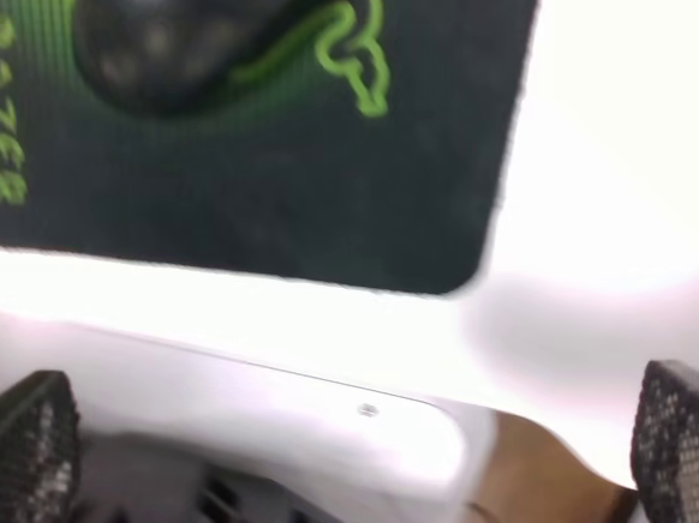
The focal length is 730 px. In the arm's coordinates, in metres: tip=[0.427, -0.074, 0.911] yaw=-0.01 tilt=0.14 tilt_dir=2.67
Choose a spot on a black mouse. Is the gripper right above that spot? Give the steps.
Black mouse: at (167, 16)
Going straight down, the gripper lands at: (374, 176)
Offset right in the picture ≈ -0.062 m
Offset up in the picture ≈ 0.057 m
Picture right, in the arm's axes = (cos(yaw), sin(yaw)) = (cos(-0.01), sin(-0.01)) = (1.000, -0.010)
Picture up, in the arm's axes = (-sin(yaw), cos(yaw)) = (0.010, 1.000)
Move = offset right × picture right + offset up × picture up = -0.062 × (1.000, -0.010) + 0.057 × (0.010, 1.000) = (-0.061, 0.058) m
New position = tip + move = (0.427, -0.074) + (-0.061, 0.058) = (0.366, -0.016) m
Distance to move = √((-0.061)² + 0.058²) = 0.084 m
Lined up (within 0.02 m)? 0.084 ≥ 0.02, so no
